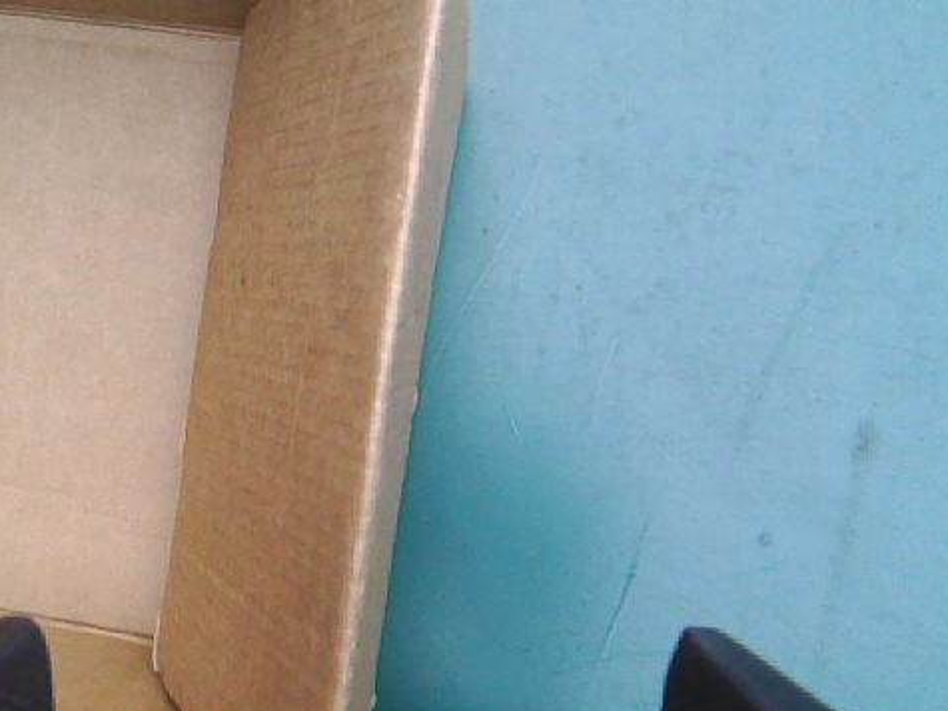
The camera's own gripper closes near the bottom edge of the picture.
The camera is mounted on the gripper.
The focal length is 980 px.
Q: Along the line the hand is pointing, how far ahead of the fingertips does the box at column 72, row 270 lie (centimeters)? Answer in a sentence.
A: Projected onto the approach axis, the distance from the fingertips to the box at column 72, row 270 comes to 19.5 centimeters.
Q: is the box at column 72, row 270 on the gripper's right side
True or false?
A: false
